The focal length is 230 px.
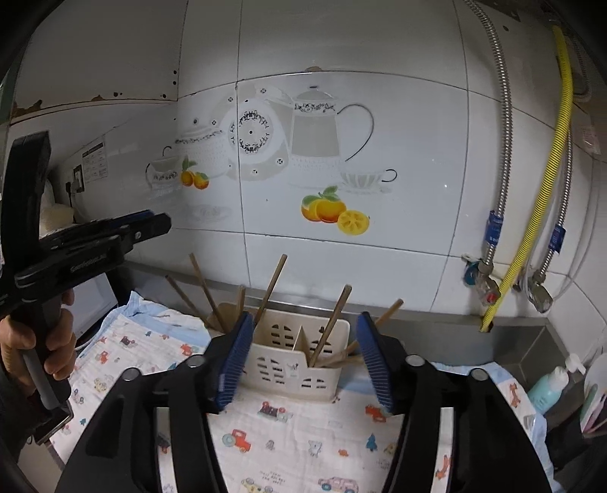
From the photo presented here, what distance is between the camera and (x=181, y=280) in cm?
44.6

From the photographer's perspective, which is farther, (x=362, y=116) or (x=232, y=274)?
(x=232, y=274)

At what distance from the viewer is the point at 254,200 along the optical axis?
0.35 metres

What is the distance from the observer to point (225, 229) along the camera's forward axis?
384mm

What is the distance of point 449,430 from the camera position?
9.47 inches

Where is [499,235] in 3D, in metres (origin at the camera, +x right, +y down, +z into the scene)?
(0.267, -0.030, 0.233)

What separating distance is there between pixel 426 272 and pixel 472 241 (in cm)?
8.9

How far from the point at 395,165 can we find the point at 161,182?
409mm

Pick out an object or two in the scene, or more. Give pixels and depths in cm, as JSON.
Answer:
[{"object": "chopstick caddy", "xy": [294, 361], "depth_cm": 27.4}]

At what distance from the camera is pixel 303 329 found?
0.33 m

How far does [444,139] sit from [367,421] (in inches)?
16.59

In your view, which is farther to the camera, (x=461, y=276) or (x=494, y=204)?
(x=461, y=276)

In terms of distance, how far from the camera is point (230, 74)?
0.26m

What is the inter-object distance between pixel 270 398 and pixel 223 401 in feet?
1.04

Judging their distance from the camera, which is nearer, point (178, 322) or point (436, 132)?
point (436, 132)

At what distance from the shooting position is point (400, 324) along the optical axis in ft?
1.17

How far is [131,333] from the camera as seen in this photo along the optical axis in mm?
423

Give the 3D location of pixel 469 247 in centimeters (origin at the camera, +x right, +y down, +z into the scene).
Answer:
(25.3, -1.7, 28.8)
